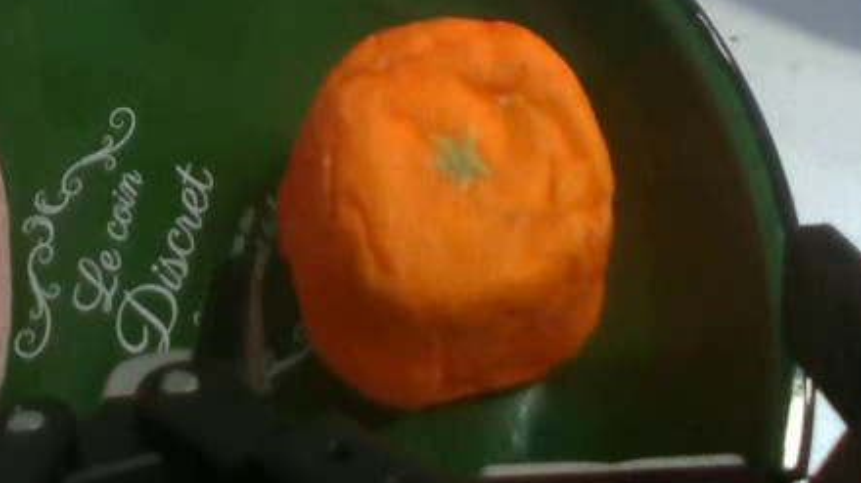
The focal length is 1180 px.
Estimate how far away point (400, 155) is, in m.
0.19
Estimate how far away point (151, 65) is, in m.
0.25
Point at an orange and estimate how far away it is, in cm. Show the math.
Position in the image: (445, 194)
Opposite edges: (406, 26), (486, 391)
Apparent span = √((486 - 406)² + (391 - 26)²) = 374 px
Actual span ≈ 6.5 cm
Distance = focal length × actual span / apparent span = 1180 × 6.5 / 374 = 20.5 cm
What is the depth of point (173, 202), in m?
0.23
